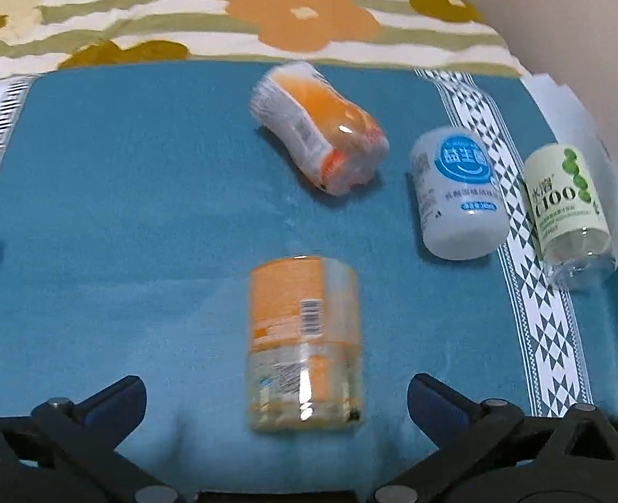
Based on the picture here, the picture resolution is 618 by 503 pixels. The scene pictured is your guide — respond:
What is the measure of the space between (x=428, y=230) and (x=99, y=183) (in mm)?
227

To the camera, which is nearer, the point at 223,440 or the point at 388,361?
the point at 223,440

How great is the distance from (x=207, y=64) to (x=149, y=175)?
0.443 feet

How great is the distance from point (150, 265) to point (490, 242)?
0.723 feet

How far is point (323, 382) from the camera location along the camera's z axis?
0.170m

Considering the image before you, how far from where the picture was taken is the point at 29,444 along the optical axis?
0.240ft

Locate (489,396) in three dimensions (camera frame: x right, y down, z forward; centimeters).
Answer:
(12.2, 9.4, 24.0)

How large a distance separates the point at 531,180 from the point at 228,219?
0.814ft

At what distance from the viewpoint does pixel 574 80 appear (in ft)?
2.467

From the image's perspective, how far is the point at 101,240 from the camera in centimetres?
24.1

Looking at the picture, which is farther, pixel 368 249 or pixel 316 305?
pixel 368 249

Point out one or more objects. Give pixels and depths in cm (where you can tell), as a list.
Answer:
- blue label [465,160]: 24.6 cm
- teal cloth [154,214]: 25.6 cm
- green-labelled clear cup [569,222]
- orange label [304,342]: 17.5 cm
- flower-patterned quilt [176,1]: 66.8 cm

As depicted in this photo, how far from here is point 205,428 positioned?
8.01 inches

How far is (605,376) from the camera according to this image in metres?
0.260

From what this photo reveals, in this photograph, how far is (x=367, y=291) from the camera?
258 millimetres

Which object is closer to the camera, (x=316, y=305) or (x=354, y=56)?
(x=316, y=305)

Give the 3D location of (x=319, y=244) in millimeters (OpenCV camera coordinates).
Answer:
(7, -5, 267)

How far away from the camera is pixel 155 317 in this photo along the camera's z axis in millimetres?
227
